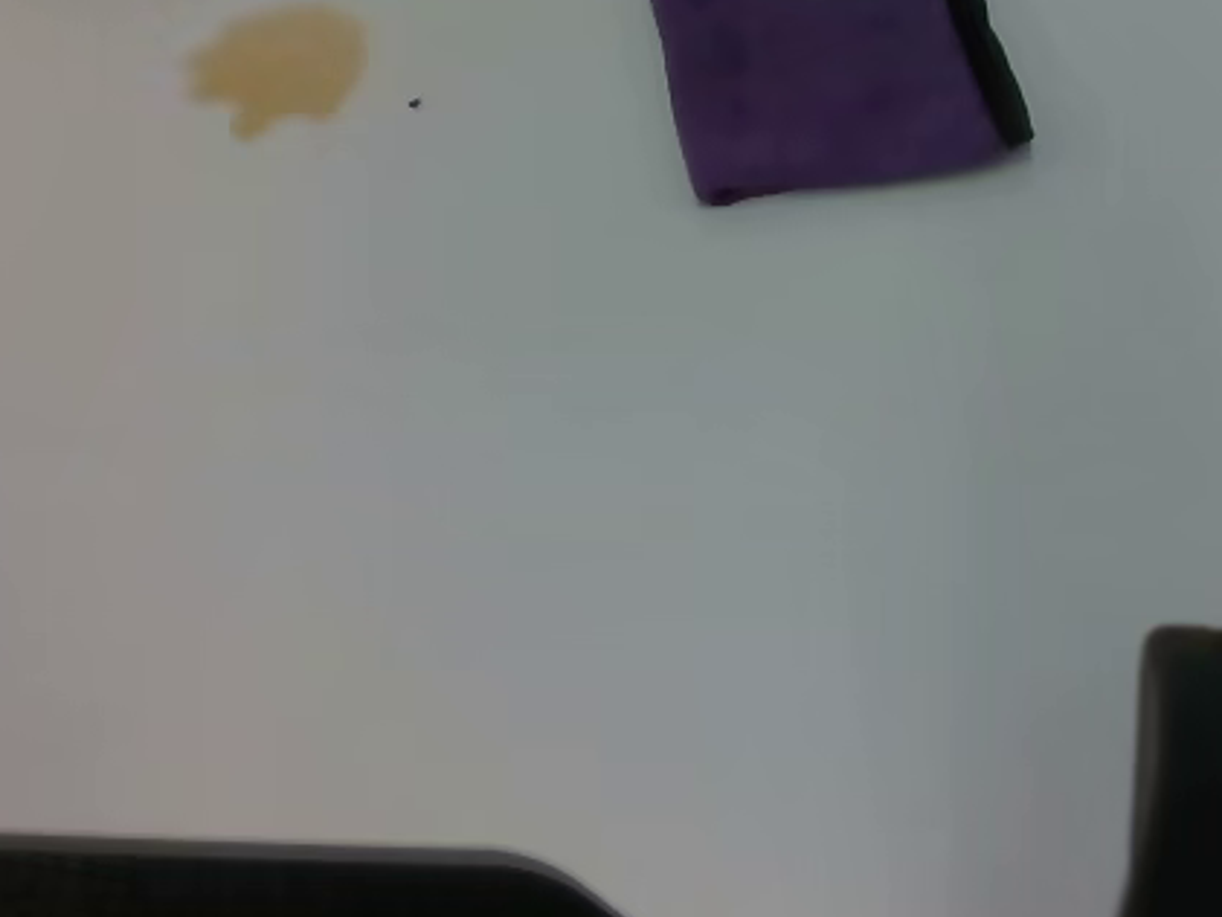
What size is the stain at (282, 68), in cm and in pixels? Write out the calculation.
Physical size: about 5.7 cm
Endpoints: (192, 92), (363, 47)
Size in pixels = sqrt((363 - 192)^2 + (92 - 47)^2) = 177 px
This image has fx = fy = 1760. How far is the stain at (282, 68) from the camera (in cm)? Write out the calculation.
Depth = focal length * physical size / size in pixels = 1760 * 5.7 / 177 = 56.7 cm
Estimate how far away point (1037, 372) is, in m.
0.534
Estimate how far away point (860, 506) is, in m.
0.511
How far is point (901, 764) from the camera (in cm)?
47.1
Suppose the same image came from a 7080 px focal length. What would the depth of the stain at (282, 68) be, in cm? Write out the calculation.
Depth = focal length * physical size / size in pixels = 7080 * 5.7 / 177 = 228.0 cm
